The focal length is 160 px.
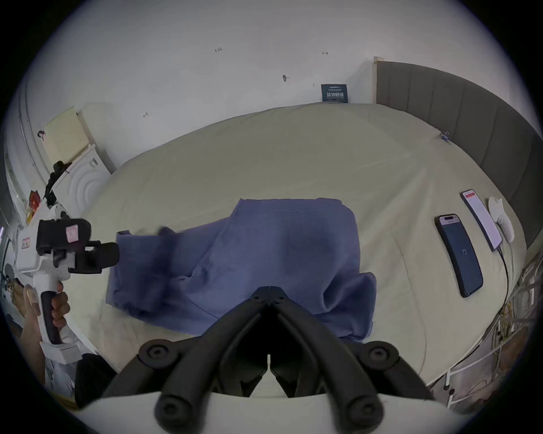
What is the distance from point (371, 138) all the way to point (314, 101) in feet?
2.279

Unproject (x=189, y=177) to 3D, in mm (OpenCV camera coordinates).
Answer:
(-230, -112, 401)

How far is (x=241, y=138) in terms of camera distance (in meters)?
0.519

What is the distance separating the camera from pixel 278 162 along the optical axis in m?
0.354

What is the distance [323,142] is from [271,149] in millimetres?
141

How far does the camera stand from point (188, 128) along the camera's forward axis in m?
0.901

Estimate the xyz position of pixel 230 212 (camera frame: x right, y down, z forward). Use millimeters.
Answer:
(-73, -9, 275)

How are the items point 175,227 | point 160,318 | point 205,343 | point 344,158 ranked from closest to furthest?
point 205,343 < point 160,318 < point 175,227 < point 344,158

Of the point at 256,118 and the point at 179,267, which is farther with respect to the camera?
the point at 256,118

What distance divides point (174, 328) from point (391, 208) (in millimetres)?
349

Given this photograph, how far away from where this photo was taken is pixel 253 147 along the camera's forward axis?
0.438 meters

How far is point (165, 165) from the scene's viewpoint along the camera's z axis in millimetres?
527

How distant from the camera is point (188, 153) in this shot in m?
0.548

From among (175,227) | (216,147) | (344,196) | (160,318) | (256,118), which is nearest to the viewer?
(160,318)

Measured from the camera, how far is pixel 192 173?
1.358 feet

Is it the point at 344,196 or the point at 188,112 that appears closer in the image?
the point at 344,196

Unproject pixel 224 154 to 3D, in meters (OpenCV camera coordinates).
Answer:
(-0.140, -0.188, 0.446)

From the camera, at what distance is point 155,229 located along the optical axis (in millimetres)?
288

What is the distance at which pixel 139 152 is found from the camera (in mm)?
954

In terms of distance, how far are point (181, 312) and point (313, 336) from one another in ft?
0.519

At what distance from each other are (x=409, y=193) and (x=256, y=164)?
0.332m

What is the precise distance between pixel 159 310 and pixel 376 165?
44.9 cm

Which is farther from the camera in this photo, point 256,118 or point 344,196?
point 256,118
